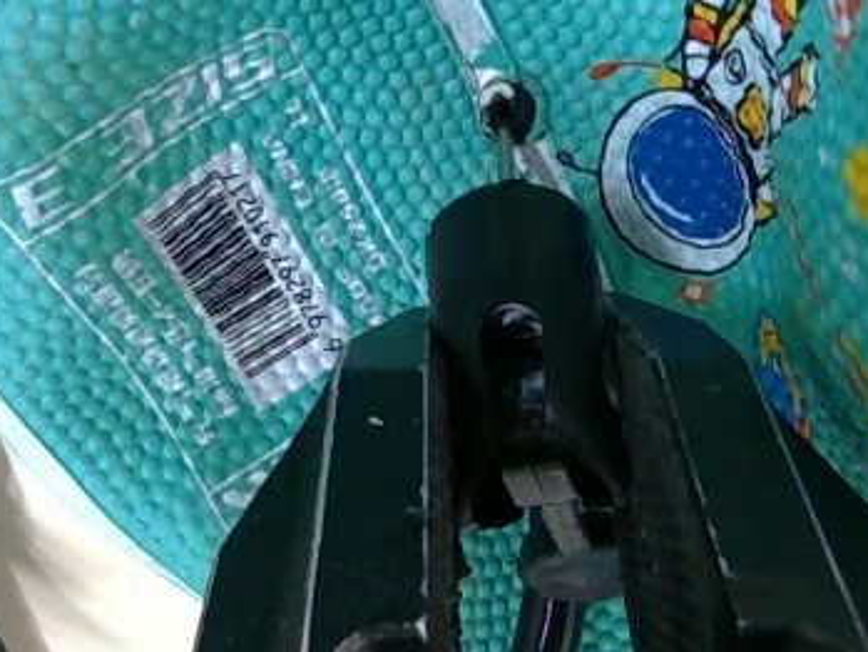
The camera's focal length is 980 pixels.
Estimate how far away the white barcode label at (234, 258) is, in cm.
11.2
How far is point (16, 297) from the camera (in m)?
0.11
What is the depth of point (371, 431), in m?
0.07
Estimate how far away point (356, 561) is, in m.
0.06
